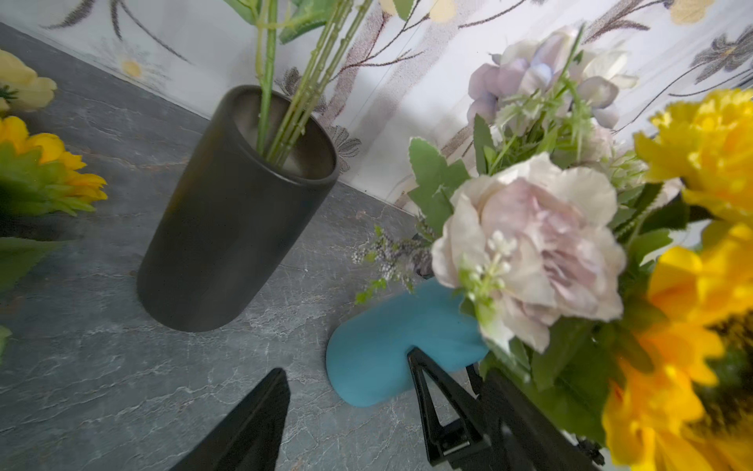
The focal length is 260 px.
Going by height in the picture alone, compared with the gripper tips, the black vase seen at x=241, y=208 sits higher.
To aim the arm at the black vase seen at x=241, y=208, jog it 3 inches to the left and 1 inch up.
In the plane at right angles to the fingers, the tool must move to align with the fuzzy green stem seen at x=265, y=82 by 3 inches to the left and 4 inches up.
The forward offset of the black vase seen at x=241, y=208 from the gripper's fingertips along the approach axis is 3 inches.
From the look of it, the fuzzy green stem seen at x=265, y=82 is 6 inches from the camera.
